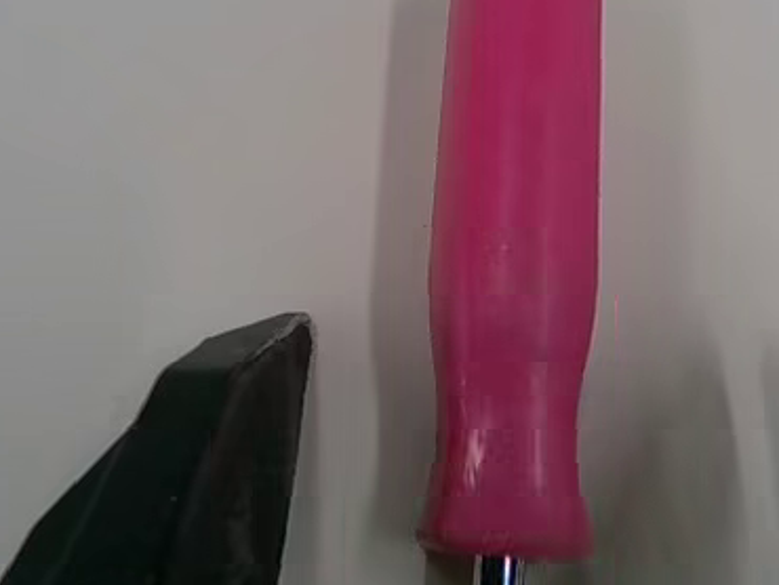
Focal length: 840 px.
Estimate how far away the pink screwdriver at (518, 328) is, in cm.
9.9
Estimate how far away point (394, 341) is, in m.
0.108
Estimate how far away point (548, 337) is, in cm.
9.4
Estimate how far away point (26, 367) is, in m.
0.099
